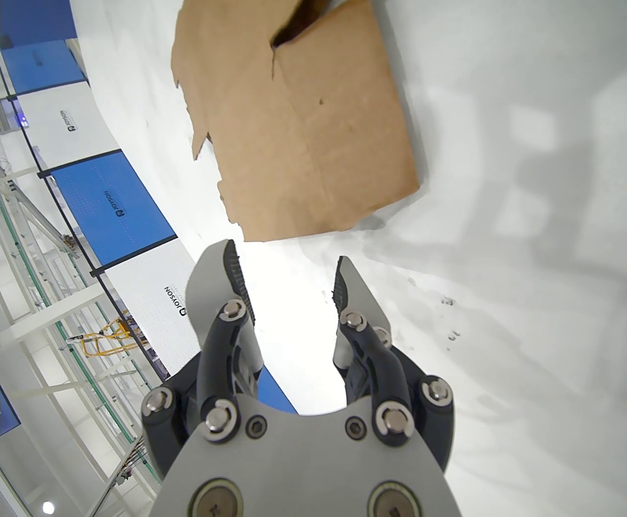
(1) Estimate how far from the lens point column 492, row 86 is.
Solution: ~6.4 cm.
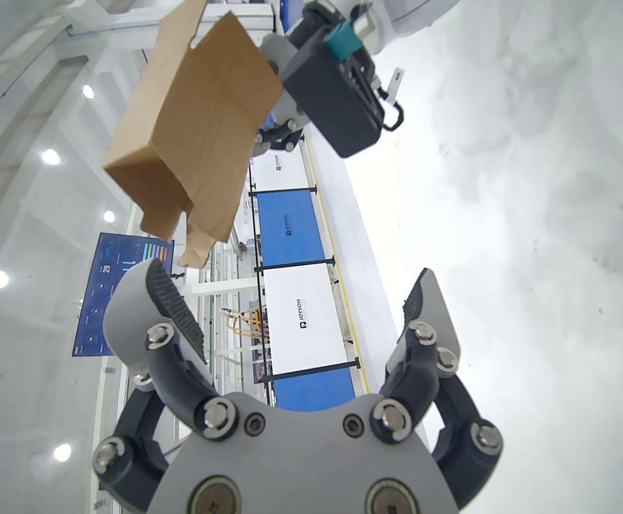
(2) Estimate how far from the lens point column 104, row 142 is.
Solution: ~572.7 cm.
